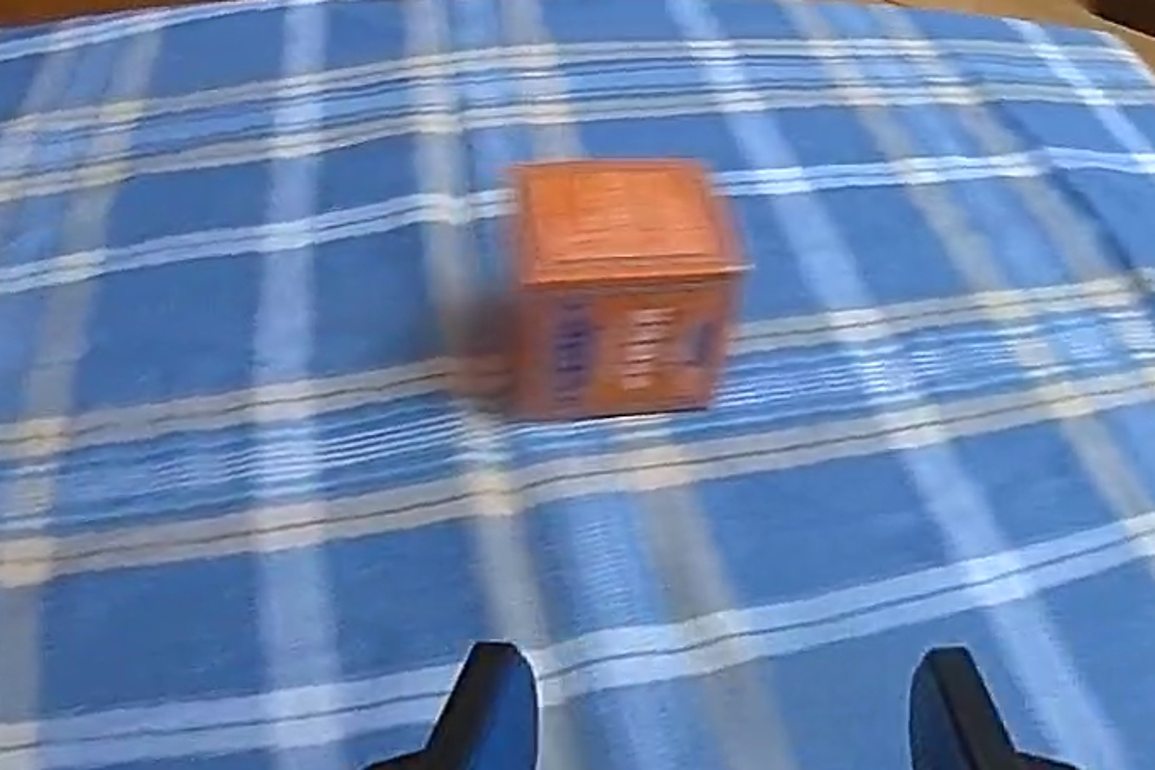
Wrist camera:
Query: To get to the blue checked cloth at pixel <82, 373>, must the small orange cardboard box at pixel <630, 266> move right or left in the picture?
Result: left
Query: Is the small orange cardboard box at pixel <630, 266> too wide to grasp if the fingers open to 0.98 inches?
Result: yes
